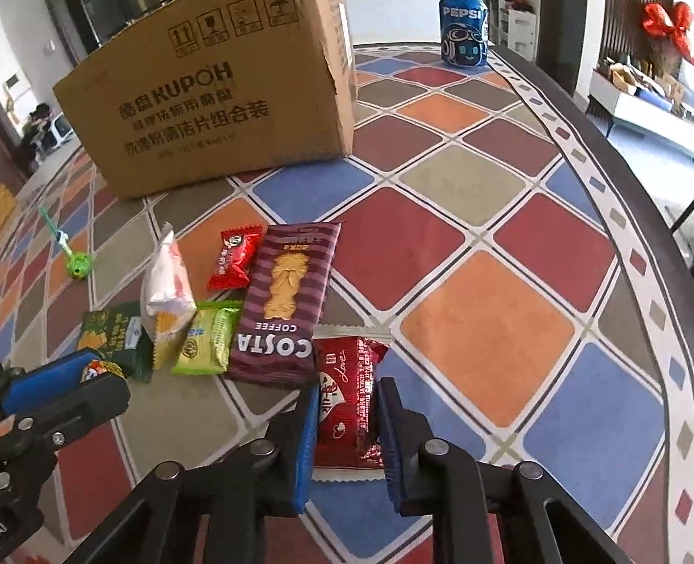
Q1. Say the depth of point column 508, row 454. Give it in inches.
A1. 3.9 in

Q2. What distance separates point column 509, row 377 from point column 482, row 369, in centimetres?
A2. 1.3 cm

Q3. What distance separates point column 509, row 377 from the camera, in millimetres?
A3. 118 mm

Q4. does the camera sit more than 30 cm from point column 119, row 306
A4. no

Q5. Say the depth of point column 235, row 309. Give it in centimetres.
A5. 14.9 cm

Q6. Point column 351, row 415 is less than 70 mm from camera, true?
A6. no

